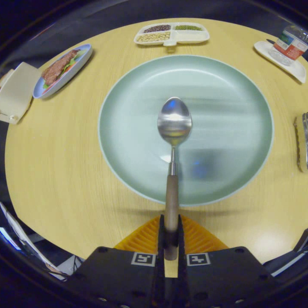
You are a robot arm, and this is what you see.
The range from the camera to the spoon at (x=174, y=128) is 5.7 inches.
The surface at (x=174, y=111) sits 5.7 inches from the camera.
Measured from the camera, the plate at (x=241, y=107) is 5.4 inches away.
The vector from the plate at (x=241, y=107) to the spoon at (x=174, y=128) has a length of 3.6 inches.
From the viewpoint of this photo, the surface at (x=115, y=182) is 6.3 inches away.
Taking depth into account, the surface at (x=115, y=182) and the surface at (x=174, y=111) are 4.6 inches apart.
